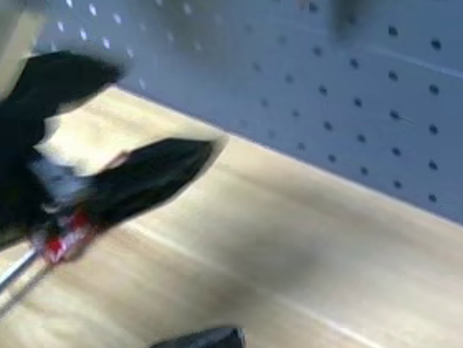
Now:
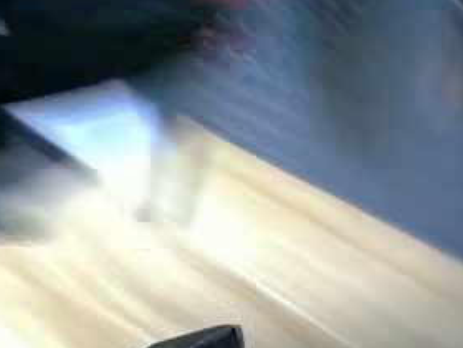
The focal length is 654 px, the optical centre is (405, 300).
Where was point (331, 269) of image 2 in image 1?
hidden
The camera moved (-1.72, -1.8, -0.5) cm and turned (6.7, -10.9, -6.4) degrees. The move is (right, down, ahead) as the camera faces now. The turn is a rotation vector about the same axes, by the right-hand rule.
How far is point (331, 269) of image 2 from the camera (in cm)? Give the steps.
Match in image 1: hidden, so can't triangulate
Estimated depth ≈ 44.7 cm
